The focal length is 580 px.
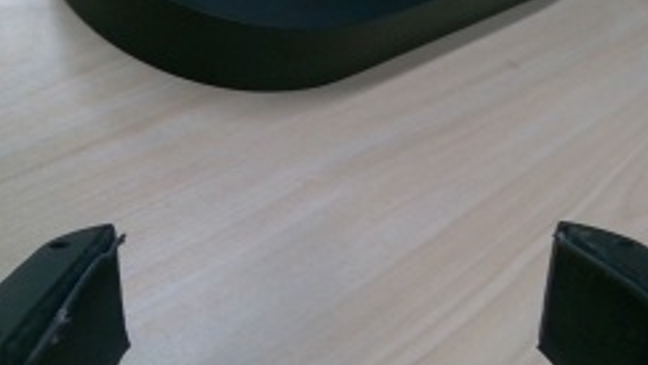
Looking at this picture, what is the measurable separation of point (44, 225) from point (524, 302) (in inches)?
5.94

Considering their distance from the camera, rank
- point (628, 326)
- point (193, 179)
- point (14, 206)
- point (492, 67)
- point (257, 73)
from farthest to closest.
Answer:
point (492, 67) > point (257, 73) > point (193, 179) > point (14, 206) > point (628, 326)

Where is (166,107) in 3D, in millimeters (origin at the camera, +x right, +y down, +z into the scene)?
(-53, -25, 194)

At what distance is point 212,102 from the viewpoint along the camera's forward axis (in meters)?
0.201

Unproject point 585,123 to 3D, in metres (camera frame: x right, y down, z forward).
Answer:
(0.112, -0.025, 0.261)

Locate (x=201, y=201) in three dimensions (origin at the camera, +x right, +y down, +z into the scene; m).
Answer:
(-0.038, 0.006, 0.176)

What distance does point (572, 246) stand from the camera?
0.092 metres

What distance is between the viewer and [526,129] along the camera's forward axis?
0.246 meters

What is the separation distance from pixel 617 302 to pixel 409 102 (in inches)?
6.27

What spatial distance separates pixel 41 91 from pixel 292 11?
4.21 inches

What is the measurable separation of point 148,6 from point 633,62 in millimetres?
241

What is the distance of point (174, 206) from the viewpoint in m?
0.172

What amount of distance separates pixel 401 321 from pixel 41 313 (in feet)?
0.404

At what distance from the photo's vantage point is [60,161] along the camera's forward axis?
0.168m

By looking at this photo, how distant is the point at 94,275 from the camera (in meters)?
0.083

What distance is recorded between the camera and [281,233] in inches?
7.04

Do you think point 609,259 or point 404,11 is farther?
point 404,11

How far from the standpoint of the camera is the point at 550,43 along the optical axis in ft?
0.955

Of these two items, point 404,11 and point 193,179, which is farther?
point 404,11

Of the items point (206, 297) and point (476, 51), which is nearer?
point (206, 297)

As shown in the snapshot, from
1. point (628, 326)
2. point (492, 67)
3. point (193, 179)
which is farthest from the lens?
point (492, 67)

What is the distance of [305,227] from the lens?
7.19 inches

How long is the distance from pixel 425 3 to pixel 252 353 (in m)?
0.146
